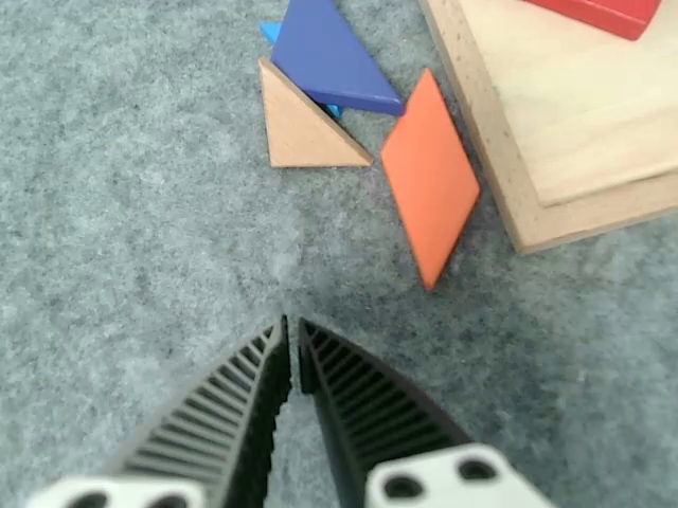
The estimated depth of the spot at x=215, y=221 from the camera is 154 mm.
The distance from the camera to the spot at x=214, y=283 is 148 mm.
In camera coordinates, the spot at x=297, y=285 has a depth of 146 mm.
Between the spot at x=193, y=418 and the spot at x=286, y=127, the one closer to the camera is the spot at x=193, y=418.
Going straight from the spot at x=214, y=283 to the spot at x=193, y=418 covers 62 mm.
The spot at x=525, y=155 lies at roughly 139 mm from the camera.
